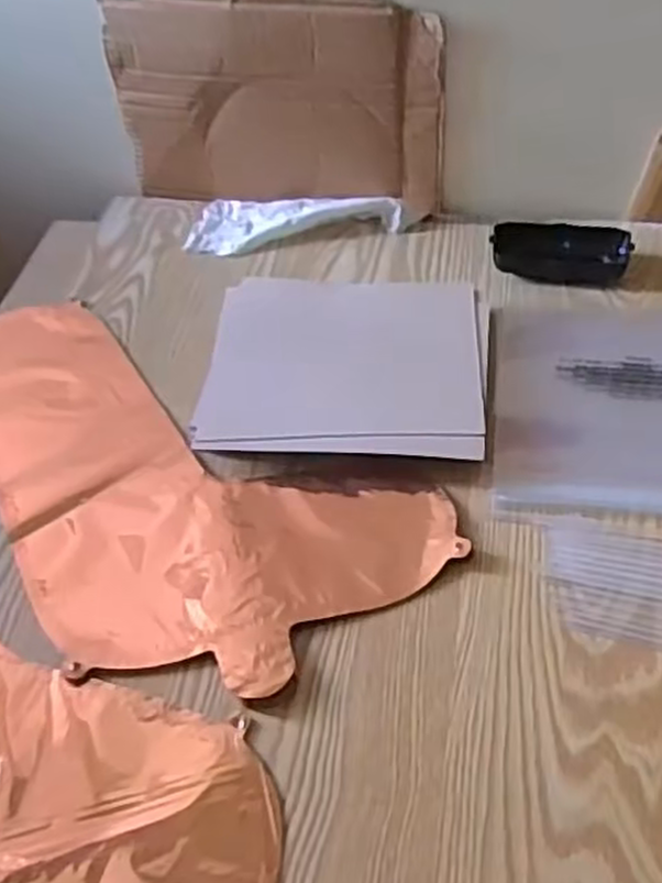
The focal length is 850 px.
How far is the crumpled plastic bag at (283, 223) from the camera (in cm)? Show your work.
Endpoints: (191, 229), (413, 222)
Real size ≈ 19.8 cm
Apparent size = √((413 − 191)² + (229 − 222)²) = 222 px
Depth = focal length × real size ÷ apparent size = 850 × 19.8 ÷ 222 = 75.8 cm
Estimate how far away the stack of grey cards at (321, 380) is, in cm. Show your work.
Endpoints: (207, 369), (485, 378)
Real size ≈ 20.0 cm
Apparent size = √((485 − 207)² + (378 − 369)²) = 278 px
Depth = focal length × real size ÷ apparent size = 850 × 20.0 ÷ 278 = 61.2 cm
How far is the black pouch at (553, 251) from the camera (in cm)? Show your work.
Endpoints: (489, 238), (634, 249)
Real size ≈ 11.8 cm
Apparent size = √((634 − 489)² + (249 − 238)²) = 145 px
Depth = focal length × real size ÷ apparent size = 850 × 11.8 ÷ 145 = 69.2 cm
